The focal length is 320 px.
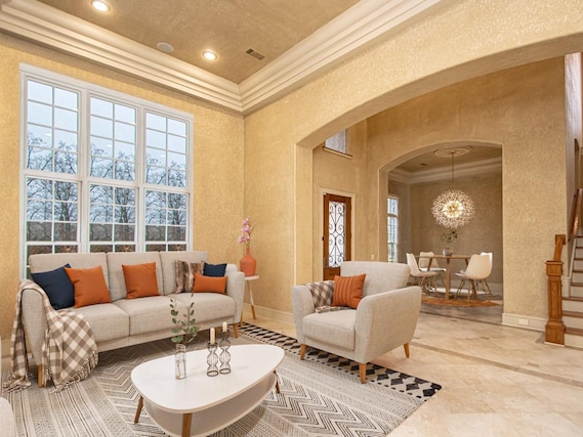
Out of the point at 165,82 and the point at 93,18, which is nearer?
the point at 93,18

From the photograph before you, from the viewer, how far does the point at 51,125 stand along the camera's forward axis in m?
3.87

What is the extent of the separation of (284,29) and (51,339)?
12.9ft

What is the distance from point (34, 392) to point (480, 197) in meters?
9.46

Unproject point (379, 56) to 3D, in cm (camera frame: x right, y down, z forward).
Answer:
(101, -184, 362)

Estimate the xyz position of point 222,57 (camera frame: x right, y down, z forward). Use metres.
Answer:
(-0.94, -2.23, 4.50)

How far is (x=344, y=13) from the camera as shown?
3580 millimetres

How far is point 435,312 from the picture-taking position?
208 inches

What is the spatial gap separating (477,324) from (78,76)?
6178 millimetres

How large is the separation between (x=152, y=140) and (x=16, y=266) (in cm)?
219

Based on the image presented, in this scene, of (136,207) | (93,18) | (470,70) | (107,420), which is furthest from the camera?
(136,207)

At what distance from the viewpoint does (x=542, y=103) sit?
4306 mm

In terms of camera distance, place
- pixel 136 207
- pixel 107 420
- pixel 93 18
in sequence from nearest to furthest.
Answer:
pixel 107 420, pixel 93 18, pixel 136 207

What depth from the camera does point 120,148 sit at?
439 centimetres

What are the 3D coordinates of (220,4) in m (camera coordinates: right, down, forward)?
(-0.75, -2.28, 3.46)

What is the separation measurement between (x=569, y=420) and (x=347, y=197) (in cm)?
455

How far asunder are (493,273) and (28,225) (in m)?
9.36

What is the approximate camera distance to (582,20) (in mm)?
2319

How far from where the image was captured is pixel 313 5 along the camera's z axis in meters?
3.46

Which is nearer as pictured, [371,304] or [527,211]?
[371,304]

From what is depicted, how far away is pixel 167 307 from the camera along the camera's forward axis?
3.39m

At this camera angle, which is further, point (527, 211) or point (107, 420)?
point (527, 211)

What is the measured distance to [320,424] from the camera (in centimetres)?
209
